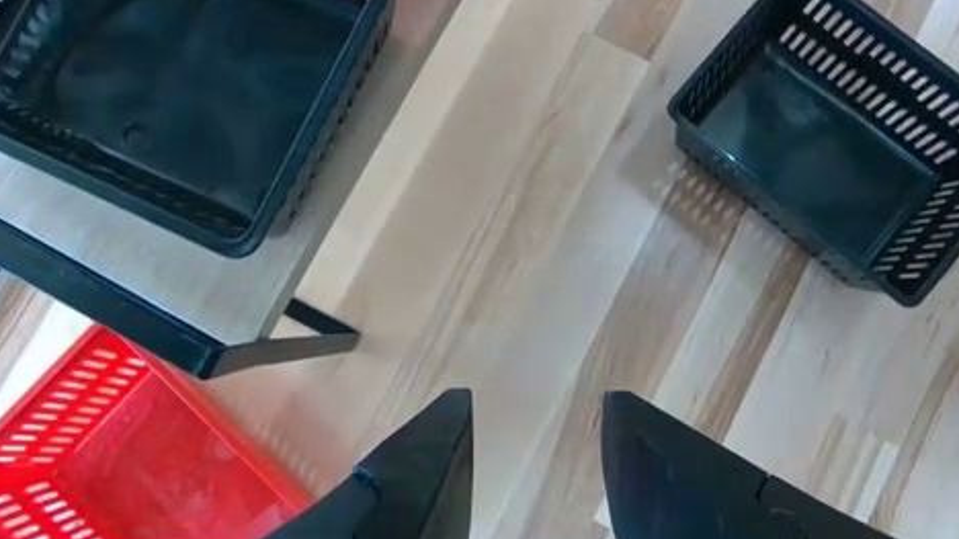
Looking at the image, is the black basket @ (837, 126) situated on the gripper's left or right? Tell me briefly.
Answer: Right.
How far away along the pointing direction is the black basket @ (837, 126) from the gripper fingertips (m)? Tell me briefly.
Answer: The black basket @ (837, 126): 0.302 m.
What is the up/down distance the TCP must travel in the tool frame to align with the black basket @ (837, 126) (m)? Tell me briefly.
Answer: Offset is 0.024 m up.
